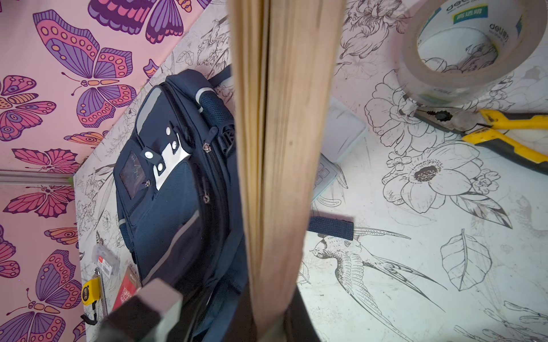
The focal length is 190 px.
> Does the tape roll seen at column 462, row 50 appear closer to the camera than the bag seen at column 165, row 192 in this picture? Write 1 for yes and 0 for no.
1
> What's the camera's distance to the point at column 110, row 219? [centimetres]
It's about 56.8 cm away.
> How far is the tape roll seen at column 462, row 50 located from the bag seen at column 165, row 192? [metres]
Around 0.446 m, point to point.
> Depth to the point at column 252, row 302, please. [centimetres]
Its depth is about 6.8 cm.
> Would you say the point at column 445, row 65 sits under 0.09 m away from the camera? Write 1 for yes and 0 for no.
0
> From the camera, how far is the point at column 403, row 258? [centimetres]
Estimated at 22.9 cm.
